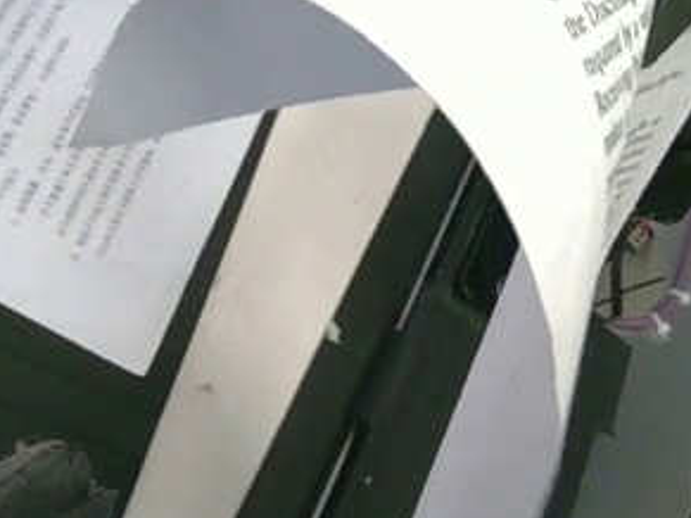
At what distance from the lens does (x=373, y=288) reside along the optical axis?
0.516 metres

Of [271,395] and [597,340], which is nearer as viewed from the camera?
[271,395]

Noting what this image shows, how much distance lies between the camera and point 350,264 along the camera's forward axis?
0.510 meters

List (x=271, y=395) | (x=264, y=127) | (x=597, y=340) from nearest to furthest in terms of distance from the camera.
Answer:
(x=271, y=395)
(x=264, y=127)
(x=597, y=340)

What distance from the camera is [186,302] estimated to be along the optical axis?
45.1 centimetres

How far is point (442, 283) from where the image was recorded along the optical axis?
0.539m

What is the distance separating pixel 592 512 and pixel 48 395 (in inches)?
11.59

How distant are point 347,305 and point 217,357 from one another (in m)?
0.079

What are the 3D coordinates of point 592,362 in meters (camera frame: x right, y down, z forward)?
(0.142, 0.059, 0.577)

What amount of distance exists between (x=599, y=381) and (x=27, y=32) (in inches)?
13.64

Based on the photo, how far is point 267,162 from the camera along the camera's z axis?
50.4cm

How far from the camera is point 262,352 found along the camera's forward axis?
46.6 centimetres

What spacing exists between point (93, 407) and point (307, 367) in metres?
0.106

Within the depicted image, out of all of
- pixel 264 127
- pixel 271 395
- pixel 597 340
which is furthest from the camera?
pixel 597 340

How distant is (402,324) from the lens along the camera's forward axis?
52.0 centimetres

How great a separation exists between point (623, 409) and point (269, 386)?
0.230 metres

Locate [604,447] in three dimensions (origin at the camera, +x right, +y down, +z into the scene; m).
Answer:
(0.146, 0.106, 0.563)

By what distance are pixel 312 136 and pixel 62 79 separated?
0.125m

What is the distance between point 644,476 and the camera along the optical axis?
1.879 feet

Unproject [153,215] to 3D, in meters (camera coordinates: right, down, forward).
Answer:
(-0.082, -0.018, 0.457)

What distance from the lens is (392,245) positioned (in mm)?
531
